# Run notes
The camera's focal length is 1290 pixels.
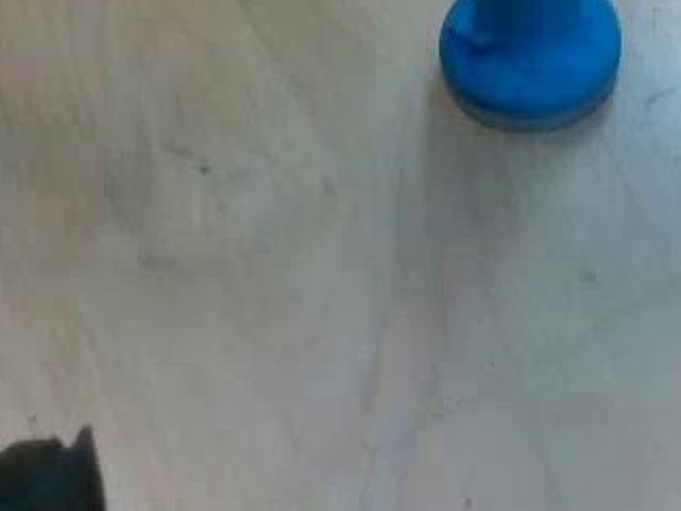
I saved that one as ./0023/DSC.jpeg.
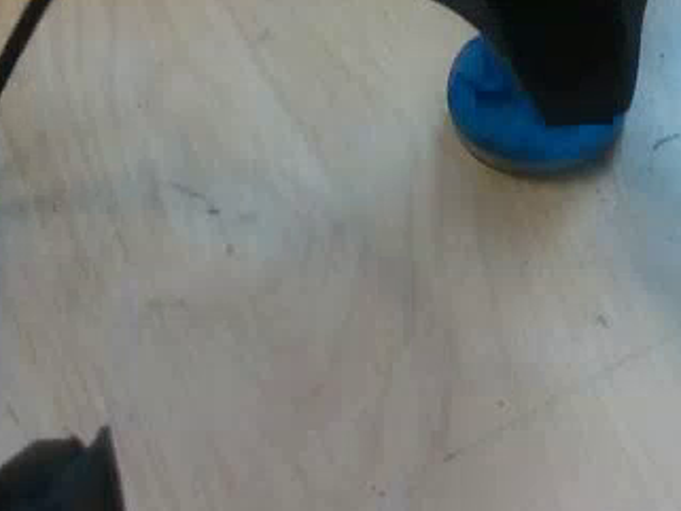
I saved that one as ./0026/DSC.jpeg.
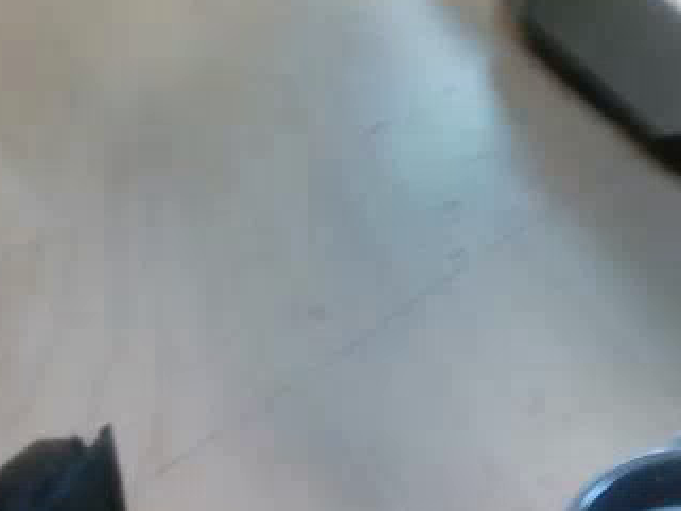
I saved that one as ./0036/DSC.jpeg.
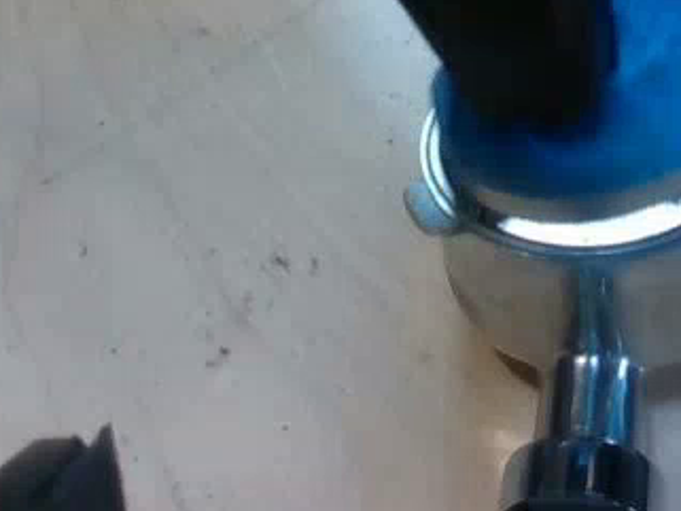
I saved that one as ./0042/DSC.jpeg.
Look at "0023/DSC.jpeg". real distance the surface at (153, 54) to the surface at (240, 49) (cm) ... 2.6
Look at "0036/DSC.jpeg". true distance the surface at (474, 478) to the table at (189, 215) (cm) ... 10.5
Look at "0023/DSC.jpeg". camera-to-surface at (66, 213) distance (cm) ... 35.8
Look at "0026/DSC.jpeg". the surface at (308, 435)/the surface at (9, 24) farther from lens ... surface at (9, 24)
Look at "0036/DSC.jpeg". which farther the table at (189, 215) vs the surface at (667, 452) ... table at (189, 215)
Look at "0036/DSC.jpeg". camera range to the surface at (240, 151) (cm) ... 35.6
